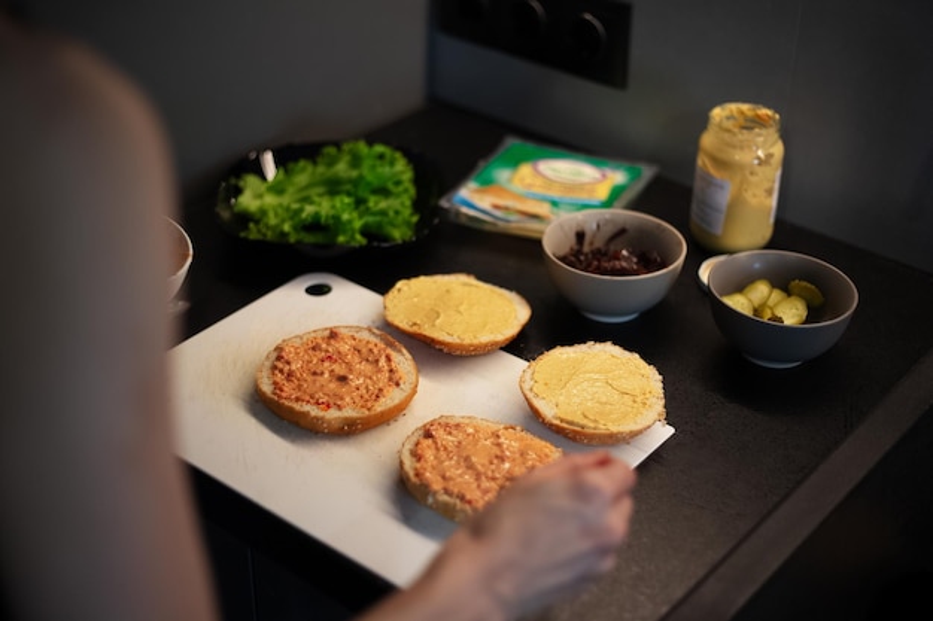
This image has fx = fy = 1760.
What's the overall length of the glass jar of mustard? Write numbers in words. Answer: thirteen centimetres
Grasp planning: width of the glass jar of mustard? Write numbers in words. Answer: seven centimetres
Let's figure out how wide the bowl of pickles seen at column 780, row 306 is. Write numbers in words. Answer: twelve centimetres
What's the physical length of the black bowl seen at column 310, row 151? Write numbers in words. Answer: twenty centimetres
